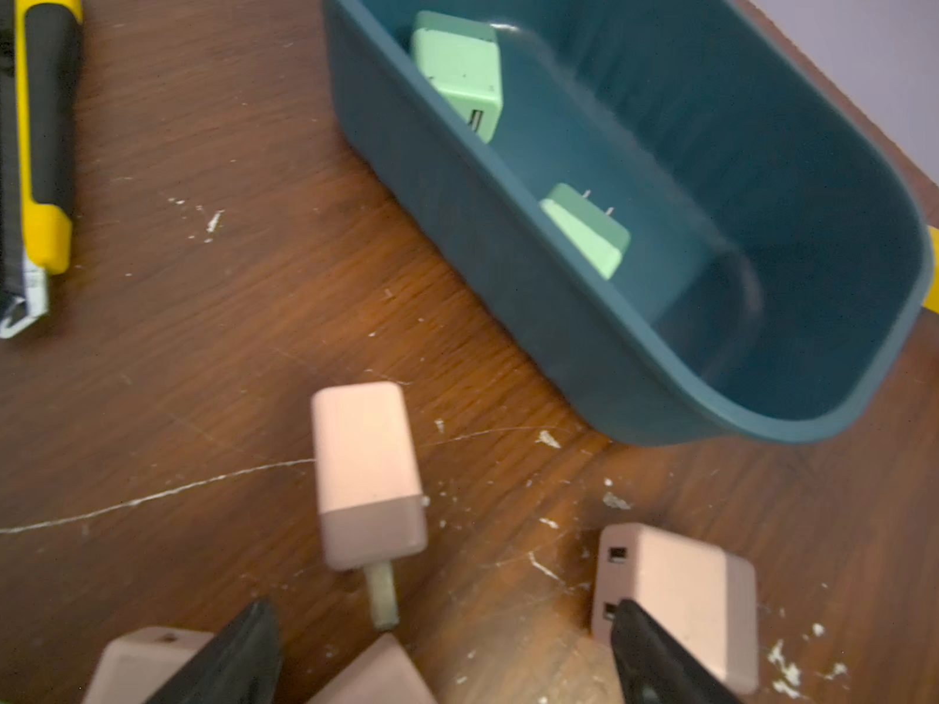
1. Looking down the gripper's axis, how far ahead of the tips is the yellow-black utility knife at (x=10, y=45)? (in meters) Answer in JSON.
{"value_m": 0.119}
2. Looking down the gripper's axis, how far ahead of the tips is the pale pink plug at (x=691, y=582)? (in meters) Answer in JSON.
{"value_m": 0.026}
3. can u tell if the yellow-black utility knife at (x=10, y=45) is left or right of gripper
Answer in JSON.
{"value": "left"}
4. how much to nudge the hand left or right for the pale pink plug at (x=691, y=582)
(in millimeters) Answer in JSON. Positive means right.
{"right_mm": 83}
